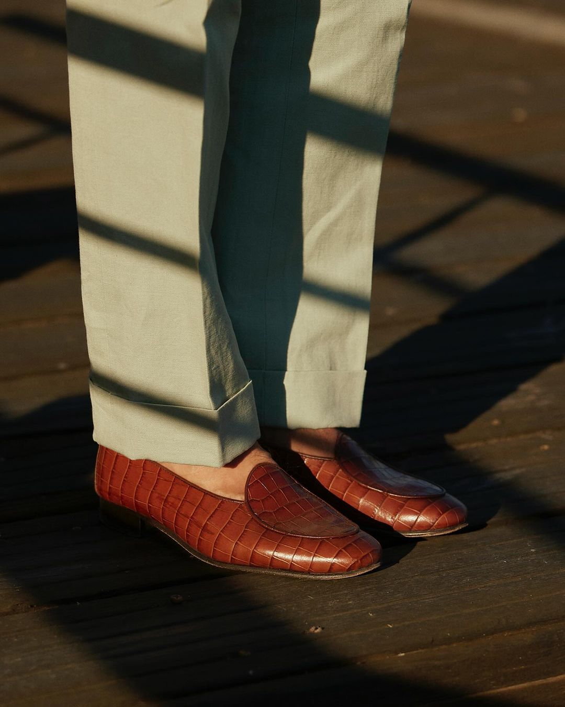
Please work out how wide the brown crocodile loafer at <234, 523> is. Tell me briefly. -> The brown crocodile loafer at <234, 523> is roughly 0.3 feet across.
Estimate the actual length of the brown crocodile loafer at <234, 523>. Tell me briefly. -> The actual length of the brown crocodile loafer at <234, 523> is close to 0.9 feet.
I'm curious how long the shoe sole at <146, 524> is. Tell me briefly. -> The maximum extent of the shoe sole at <146, 524> is roughly 0.9 feet.
